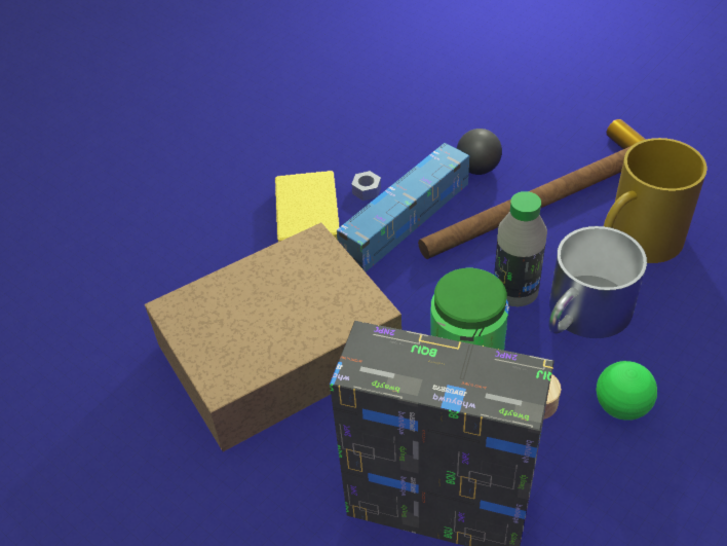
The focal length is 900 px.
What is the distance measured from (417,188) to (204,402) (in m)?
0.373

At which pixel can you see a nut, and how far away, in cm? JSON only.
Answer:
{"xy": [366, 185], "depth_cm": 113.6}

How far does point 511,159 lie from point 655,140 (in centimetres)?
20.5

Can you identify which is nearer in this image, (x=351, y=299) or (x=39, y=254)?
(x=351, y=299)

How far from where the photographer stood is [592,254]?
3.237 feet

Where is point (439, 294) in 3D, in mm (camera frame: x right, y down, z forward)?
(75, 21, 883)

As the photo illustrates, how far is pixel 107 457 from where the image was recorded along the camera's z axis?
887 mm

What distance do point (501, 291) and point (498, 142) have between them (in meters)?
0.291

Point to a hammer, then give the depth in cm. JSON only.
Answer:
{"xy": [545, 191], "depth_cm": 107.7}

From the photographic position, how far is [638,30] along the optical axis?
4.378 feet

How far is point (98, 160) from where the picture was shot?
1.195 metres

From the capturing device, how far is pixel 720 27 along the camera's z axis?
52.33 inches

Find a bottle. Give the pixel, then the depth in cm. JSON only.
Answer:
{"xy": [521, 249], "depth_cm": 92.5}

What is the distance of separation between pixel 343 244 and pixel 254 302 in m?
0.151

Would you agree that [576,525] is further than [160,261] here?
No

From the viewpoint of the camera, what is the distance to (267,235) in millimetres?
1085

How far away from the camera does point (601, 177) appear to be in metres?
1.102

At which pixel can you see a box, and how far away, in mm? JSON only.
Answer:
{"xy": [266, 331], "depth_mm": 895}

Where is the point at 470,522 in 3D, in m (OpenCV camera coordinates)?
(0.092, 0.214, 0.772)

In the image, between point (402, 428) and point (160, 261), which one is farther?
point (160, 261)

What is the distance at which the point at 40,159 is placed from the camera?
1202 mm
